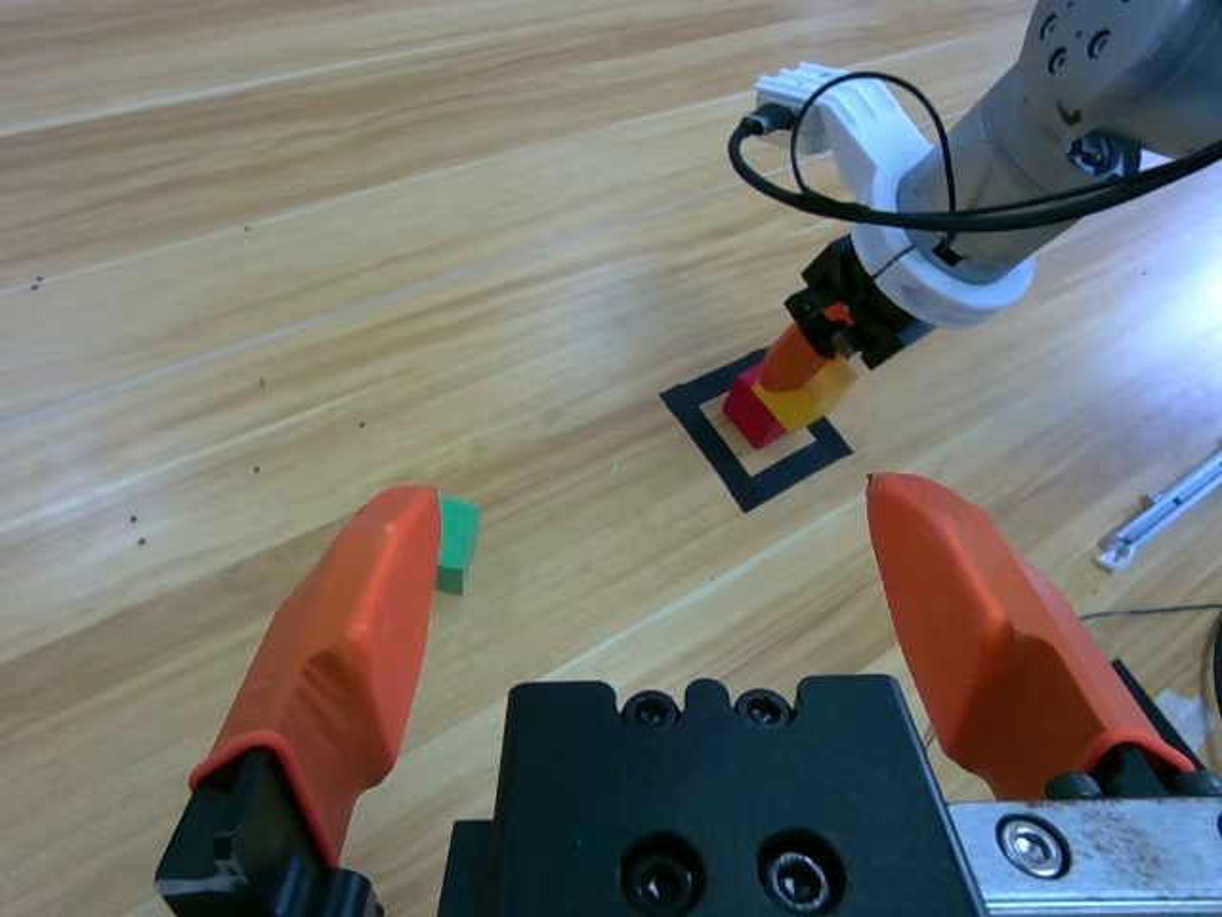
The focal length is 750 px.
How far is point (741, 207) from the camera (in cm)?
63.4
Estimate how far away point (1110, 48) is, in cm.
25.0
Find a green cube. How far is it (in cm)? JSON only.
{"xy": [461, 516], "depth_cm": 41.5}
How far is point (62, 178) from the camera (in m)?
0.528
